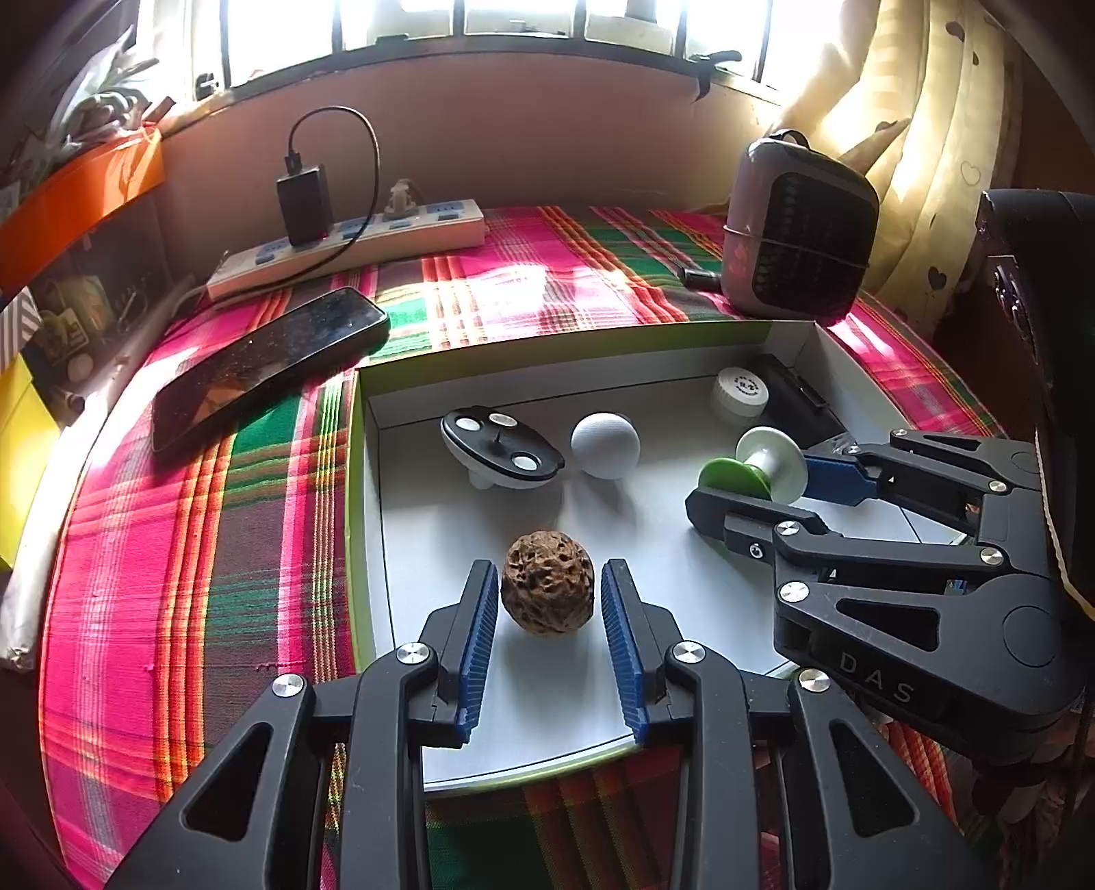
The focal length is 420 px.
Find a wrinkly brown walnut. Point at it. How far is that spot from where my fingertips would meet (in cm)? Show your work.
Where the fingertips would meet: at (546, 574), depth ≈ 13.1 cm
Wrinkly brown walnut: at (548, 582), depth ≈ 10.8 cm
Forward = object depth − fingertip depth = 10.8 − 13.1 = -2.3 cm
Right of the fingertips ≈ 0.1 cm
Down from the fingertips ≈ -0.4 cm
Straight-line distance = √(forward² + right² + down²) = √((-2.3)² + 0.1² + (-0.4)²) = 2.3 cm
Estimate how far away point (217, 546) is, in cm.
13.5
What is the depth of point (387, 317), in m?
0.221
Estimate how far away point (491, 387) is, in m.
0.176
